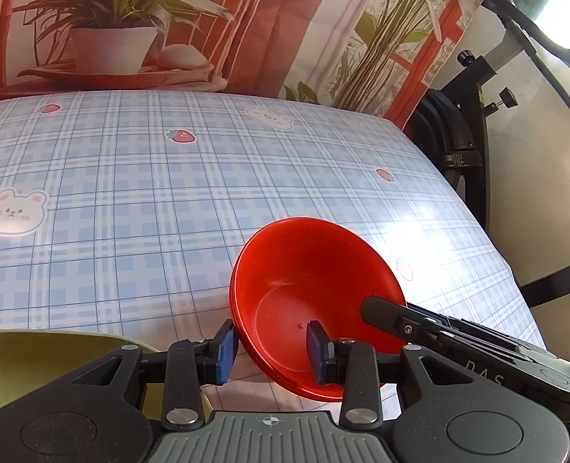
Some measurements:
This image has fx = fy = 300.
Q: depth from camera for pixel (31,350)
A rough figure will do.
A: 4 inches
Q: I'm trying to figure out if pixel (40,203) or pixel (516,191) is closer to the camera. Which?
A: pixel (40,203)
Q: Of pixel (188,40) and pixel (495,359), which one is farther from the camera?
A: pixel (188,40)
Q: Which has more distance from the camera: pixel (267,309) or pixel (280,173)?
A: pixel (280,173)
